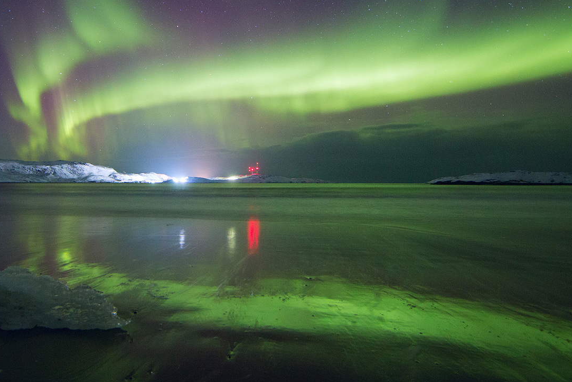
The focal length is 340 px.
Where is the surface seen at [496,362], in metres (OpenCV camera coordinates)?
(2.16, 1.77, 3.87)

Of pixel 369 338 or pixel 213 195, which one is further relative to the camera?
pixel 213 195

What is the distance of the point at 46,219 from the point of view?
16385mm

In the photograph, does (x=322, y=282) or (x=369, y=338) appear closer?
(x=369, y=338)

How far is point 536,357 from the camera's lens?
403 centimetres

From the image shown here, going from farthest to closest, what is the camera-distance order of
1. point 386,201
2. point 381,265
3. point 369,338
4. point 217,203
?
point 386,201, point 217,203, point 381,265, point 369,338

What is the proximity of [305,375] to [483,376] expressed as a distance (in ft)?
5.58

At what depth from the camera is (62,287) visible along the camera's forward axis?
193 inches

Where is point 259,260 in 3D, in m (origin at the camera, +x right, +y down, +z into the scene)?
(-0.70, 1.68, 8.31)

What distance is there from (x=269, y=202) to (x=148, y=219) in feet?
56.4

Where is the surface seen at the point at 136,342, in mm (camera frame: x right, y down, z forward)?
(-1744, 1734, 3853)

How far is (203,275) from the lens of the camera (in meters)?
6.85

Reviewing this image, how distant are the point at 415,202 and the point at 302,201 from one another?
462 inches

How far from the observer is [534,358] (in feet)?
13.2

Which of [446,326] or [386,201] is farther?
[386,201]

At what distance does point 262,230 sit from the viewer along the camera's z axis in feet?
44.2

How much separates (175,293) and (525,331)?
196 inches

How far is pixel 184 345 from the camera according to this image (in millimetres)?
3852

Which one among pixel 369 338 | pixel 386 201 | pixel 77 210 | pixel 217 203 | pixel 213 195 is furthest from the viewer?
pixel 213 195

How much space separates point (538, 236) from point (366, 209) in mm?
12772

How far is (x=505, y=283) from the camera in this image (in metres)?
6.96

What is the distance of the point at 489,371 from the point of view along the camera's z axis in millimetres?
3651

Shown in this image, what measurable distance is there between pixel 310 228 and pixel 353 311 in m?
9.47
